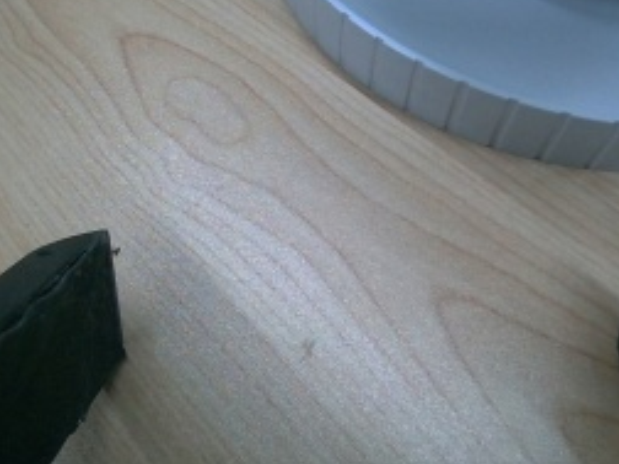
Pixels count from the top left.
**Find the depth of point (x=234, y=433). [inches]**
Approximately 3.6in.

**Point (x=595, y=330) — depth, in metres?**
Approximately 0.097m.

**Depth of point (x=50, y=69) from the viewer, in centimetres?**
Approximately 12.8cm.

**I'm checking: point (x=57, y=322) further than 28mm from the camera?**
Yep.

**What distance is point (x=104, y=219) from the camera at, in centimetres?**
Approximately 10.9cm.

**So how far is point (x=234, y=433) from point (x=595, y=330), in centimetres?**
Approximately 6.7cm.

